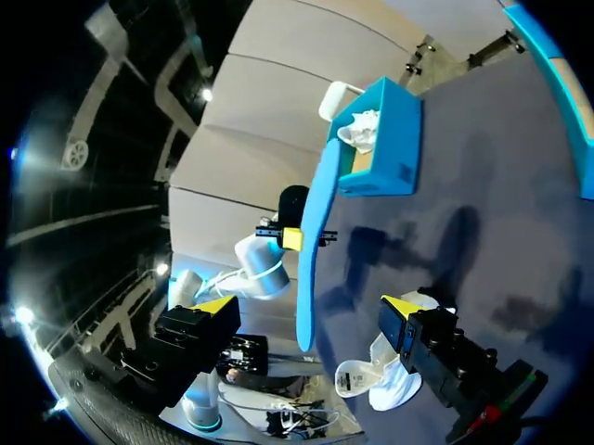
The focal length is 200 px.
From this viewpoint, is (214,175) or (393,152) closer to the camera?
(393,152)

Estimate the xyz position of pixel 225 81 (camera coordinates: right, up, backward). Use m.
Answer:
(-0.837, 1.448, -1.382)

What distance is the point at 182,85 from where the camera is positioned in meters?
2.971

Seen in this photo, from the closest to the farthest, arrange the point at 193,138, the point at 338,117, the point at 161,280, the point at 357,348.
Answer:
the point at 357,348
the point at 338,117
the point at 193,138
the point at 161,280

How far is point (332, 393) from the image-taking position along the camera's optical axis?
1.545 metres

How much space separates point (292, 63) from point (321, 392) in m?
3.635

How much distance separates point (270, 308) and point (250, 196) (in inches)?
50.08

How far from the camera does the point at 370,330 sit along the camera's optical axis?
1.479 feet

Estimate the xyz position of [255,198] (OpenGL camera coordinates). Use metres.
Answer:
(-0.467, 0.251, -1.619)

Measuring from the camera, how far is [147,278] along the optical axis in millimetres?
3931

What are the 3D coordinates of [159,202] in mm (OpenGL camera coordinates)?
(-4060, 686, -4076)

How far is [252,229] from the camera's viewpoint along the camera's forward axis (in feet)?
5.576

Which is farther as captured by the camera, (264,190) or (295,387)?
(295,387)

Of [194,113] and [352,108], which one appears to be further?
[194,113]

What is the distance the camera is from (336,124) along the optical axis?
71.5 cm

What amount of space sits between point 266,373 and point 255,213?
150.1cm

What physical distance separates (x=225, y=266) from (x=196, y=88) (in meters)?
4.747

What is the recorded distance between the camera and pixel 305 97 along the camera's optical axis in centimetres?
162.9

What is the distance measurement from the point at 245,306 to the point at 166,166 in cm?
446.5

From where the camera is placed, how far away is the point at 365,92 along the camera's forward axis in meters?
0.472

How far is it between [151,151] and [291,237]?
4.993 m

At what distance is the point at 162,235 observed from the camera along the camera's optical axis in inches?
176.63

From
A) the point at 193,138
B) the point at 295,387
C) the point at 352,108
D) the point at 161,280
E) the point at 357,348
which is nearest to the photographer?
the point at 357,348
